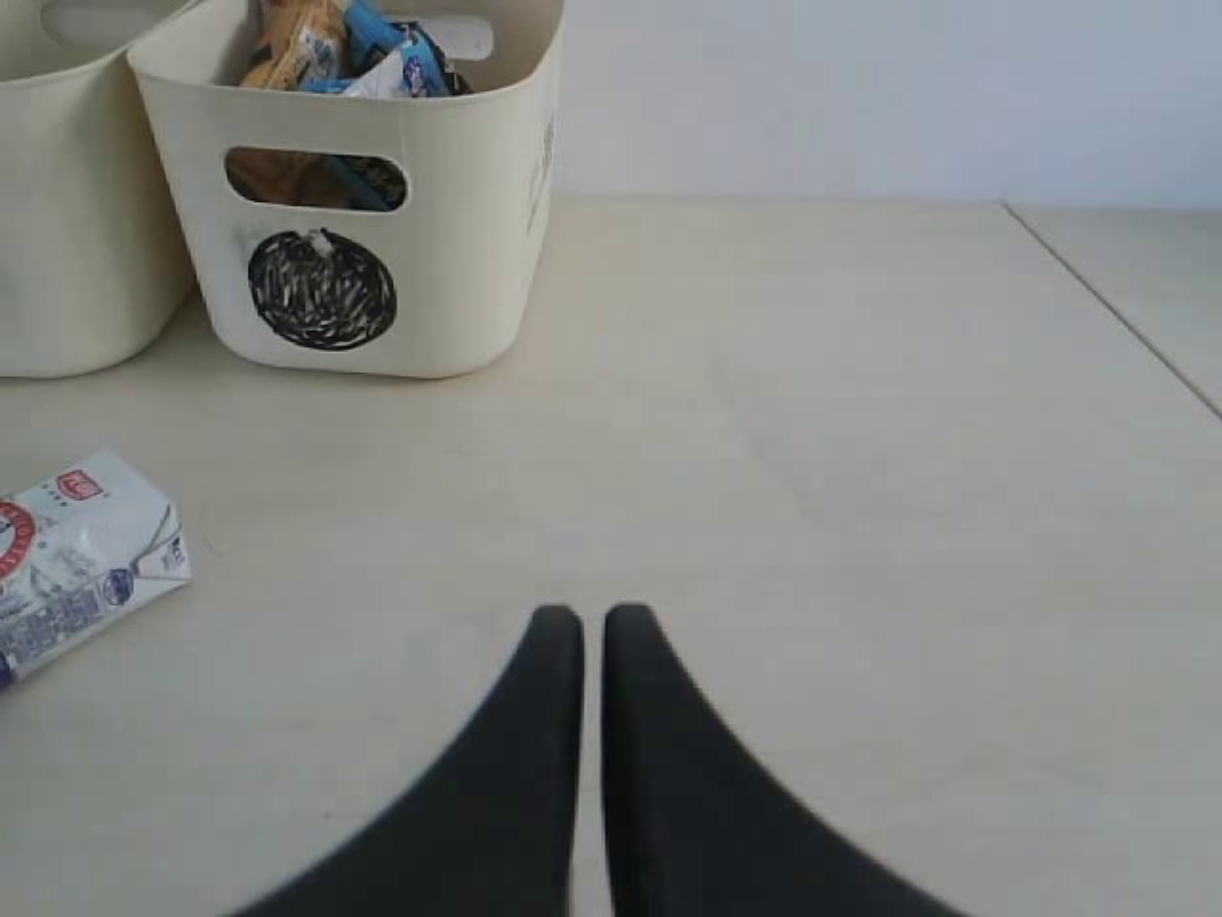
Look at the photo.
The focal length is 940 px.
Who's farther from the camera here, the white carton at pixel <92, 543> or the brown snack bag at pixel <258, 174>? the brown snack bag
